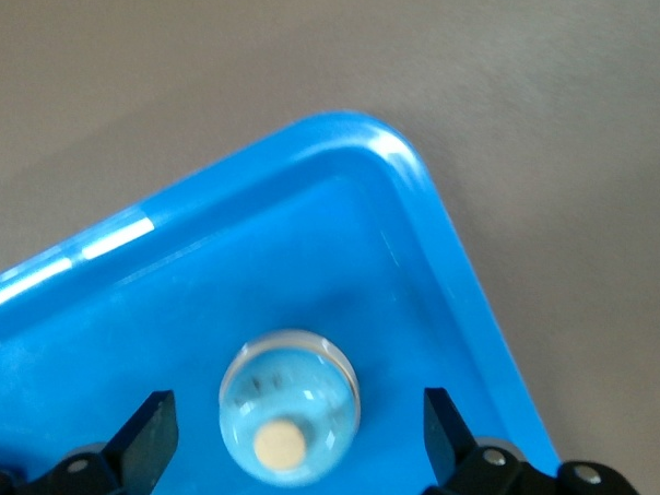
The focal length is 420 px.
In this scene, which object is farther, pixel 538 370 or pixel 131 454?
pixel 538 370

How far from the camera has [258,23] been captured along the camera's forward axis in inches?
7.37

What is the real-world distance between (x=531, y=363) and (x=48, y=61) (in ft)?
0.88

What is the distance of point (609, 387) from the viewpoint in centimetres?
20.4

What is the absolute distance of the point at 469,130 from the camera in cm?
19.1

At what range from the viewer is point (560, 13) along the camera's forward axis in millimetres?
184

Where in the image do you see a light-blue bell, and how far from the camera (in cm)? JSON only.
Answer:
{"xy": [290, 405], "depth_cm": 16.8}

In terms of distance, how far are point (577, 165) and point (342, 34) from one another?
12.2 cm

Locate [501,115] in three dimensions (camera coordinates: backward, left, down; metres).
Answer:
(-0.190, -0.077, -0.060)

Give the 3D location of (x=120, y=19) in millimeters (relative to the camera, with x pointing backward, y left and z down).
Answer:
(-188, 95, -104)

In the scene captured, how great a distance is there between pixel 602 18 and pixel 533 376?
0.543 feet

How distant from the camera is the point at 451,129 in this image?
191mm

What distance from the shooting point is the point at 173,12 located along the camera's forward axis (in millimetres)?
187

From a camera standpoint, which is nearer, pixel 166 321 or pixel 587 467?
pixel 587 467

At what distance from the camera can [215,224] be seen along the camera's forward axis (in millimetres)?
187

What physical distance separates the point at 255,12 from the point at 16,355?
0.20 m

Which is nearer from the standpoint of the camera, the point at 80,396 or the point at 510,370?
the point at 510,370

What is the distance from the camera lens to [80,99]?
0.19 meters
